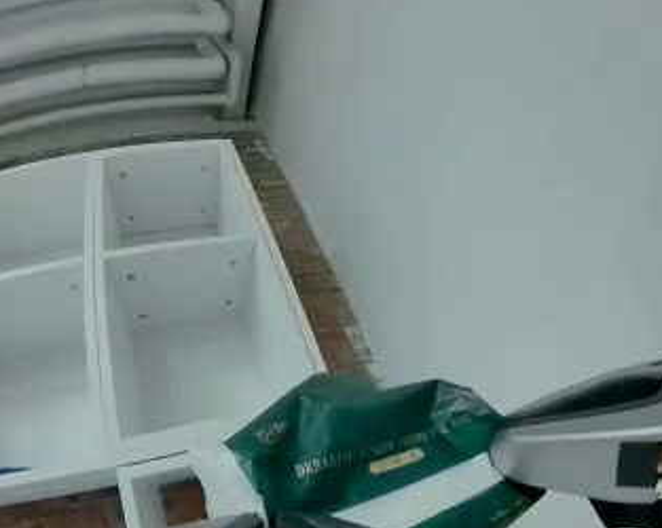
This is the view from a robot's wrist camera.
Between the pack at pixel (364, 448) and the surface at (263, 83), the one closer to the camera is the pack at pixel (364, 448).
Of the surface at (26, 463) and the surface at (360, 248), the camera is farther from the surface at (360, 248).
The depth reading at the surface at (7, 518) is 284 mm.
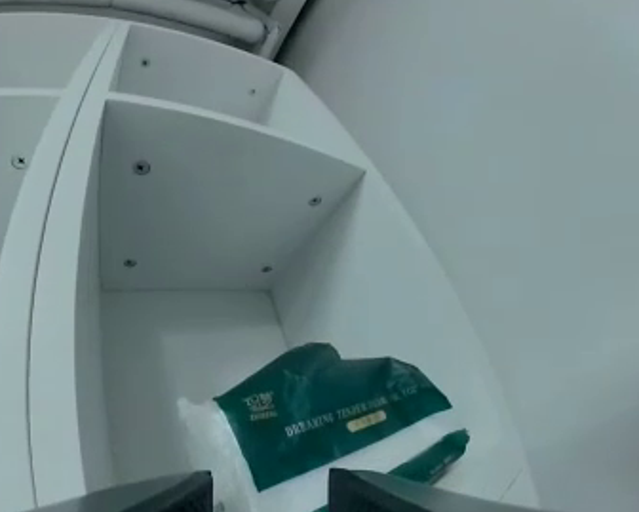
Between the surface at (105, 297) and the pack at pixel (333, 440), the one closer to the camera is the pack at pixel (333, 440).
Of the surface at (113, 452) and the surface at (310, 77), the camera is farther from the surface at (310, 77).
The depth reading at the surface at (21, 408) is 47 mm.
